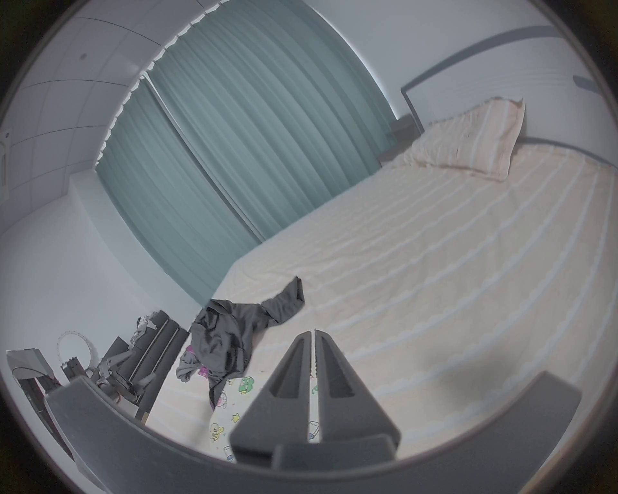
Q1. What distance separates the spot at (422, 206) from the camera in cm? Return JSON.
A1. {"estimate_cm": 48}

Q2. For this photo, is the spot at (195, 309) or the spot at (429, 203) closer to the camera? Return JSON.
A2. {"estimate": "spot at (429, 203)"}

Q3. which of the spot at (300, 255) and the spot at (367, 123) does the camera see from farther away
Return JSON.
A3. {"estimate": "spot at (367, 123)"}

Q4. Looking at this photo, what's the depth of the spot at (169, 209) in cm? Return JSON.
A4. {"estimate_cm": 156}

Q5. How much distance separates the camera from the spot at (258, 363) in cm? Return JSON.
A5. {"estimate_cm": 37}

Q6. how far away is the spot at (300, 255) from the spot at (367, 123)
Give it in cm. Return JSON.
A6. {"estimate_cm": 141}

